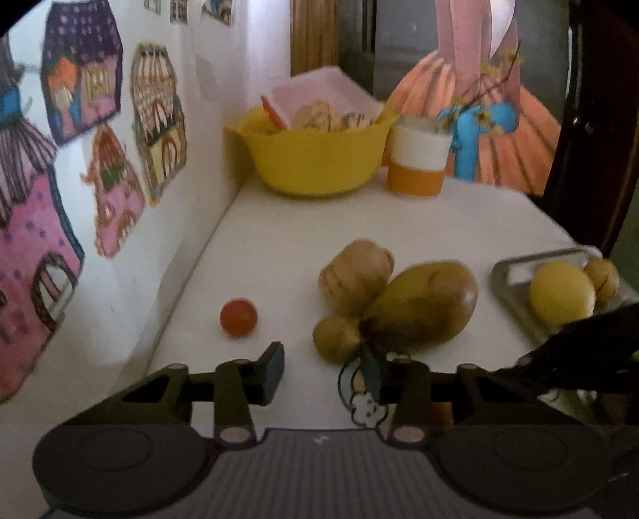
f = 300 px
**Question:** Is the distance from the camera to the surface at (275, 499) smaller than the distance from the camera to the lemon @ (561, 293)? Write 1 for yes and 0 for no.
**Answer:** 1

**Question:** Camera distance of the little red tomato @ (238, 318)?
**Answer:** Looks like 17.5 cm.

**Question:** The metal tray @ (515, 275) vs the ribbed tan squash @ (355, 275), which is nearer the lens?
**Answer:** Looks like the ribbed tan squash.

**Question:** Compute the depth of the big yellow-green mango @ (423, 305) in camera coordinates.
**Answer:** The camera is 15.1 cm from the big yellow-green mango @ (423, 305).

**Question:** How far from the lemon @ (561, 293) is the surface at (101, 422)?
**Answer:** Looks like 25.2 cm.

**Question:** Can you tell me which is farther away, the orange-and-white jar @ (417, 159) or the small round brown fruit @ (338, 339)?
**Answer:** It would be the orange-and-white jar.

